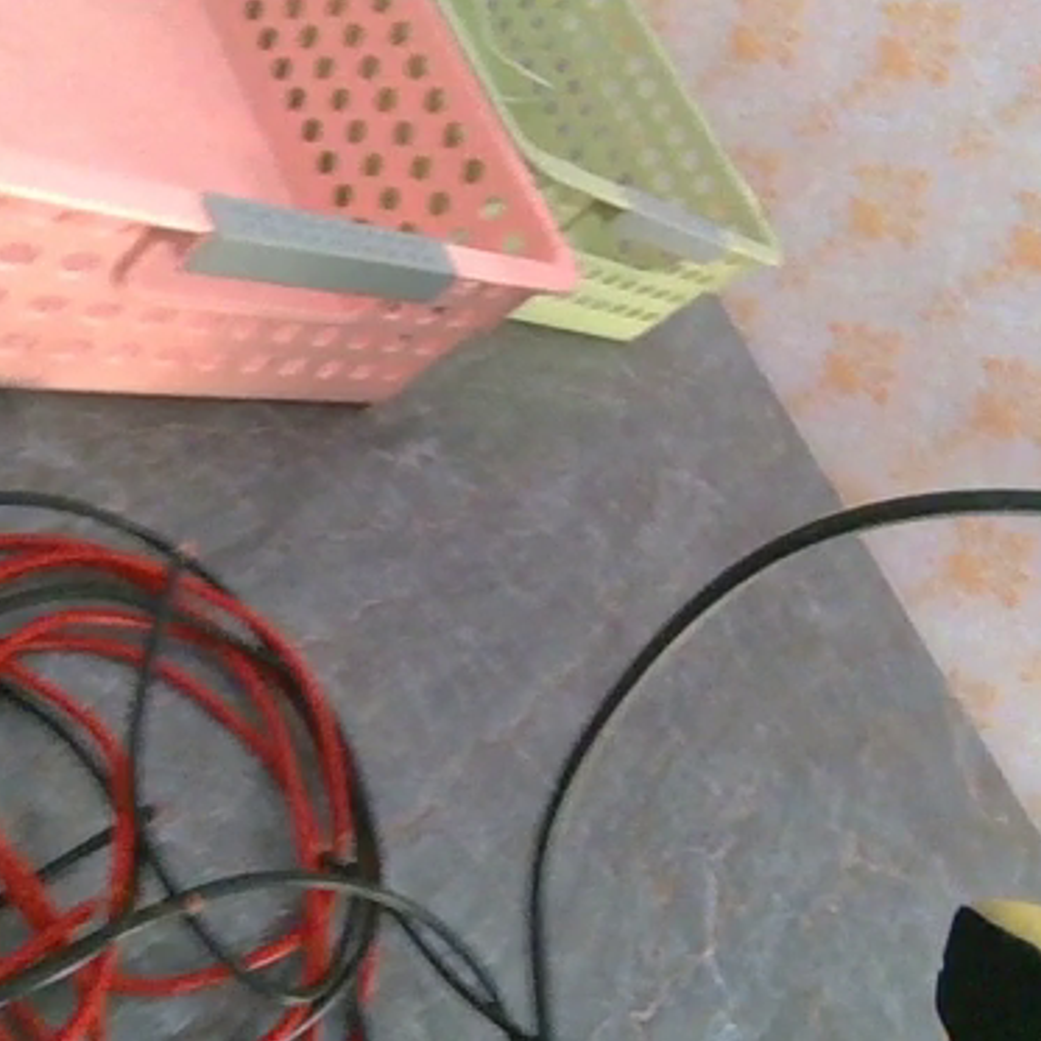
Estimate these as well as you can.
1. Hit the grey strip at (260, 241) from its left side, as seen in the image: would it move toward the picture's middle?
Yes.
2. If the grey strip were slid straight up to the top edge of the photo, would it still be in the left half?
Yes.
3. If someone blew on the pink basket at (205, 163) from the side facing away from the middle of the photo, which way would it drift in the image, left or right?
Right.
